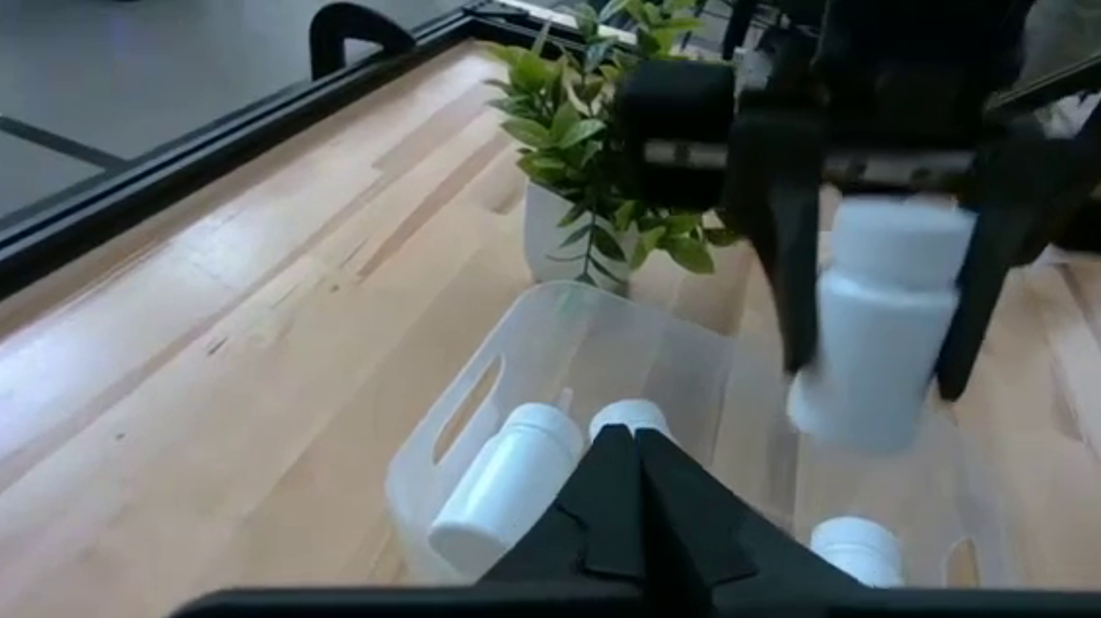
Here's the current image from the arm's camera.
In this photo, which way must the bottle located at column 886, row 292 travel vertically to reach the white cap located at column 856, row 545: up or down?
down

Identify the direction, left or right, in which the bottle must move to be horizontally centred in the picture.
left

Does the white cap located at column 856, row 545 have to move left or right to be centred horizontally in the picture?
left

